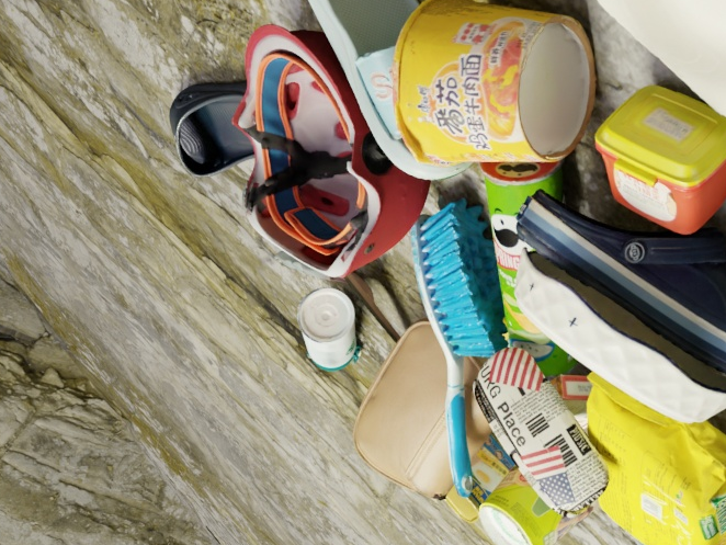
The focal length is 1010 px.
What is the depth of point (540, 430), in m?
0.898
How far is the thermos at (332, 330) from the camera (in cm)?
127.5
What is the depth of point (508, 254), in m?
0.884
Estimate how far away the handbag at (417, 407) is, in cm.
114.0
